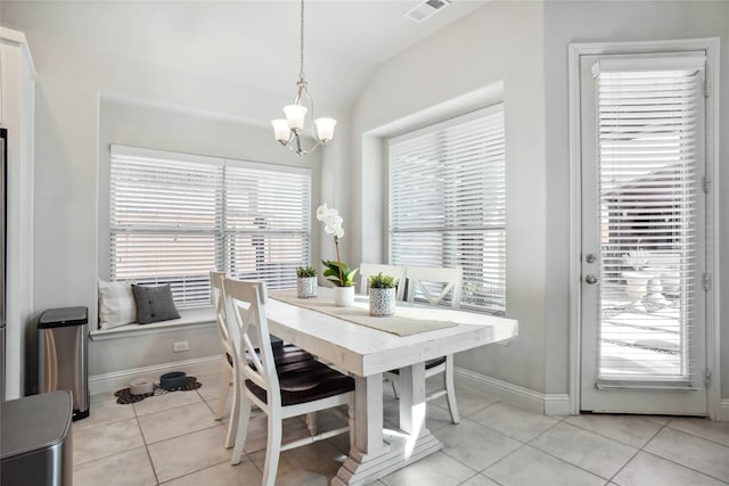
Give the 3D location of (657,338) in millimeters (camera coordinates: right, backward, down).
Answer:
(1911, -2488, 624)

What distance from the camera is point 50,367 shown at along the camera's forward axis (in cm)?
253

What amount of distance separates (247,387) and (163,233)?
2.23m

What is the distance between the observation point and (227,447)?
2193 mm

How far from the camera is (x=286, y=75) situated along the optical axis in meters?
3.79

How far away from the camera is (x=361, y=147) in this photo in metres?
4.23

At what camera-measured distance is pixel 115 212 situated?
3402 mm

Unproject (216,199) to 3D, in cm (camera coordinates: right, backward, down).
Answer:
(-151, -390, -44)

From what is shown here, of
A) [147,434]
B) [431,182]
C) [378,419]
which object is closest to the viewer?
[378,419]

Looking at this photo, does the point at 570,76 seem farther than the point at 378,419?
Yes

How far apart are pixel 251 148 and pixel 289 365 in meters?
2.71

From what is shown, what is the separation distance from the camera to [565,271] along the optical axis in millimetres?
2607

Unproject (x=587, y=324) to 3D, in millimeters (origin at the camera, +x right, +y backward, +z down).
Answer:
(1507, -2584, 555)

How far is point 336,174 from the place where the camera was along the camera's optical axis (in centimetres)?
432

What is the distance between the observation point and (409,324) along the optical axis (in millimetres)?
1949

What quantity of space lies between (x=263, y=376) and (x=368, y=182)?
9.26 feet

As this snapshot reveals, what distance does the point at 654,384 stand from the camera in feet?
8.25

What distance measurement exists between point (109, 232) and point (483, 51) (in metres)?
3.51

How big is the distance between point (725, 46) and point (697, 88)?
293 mm

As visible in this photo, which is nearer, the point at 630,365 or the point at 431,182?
the point at 630,365

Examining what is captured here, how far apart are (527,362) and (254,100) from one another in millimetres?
3391

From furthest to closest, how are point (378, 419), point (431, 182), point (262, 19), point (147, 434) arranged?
1. point (431, 182)
2. point (262, 19)
3. point (147, 434)
4. point (378, 419)
